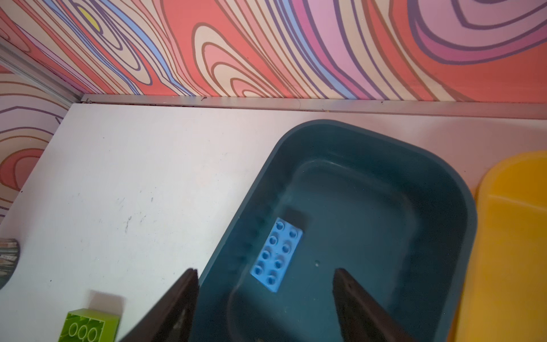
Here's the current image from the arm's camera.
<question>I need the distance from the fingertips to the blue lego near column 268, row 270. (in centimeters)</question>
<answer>11.3</answer>
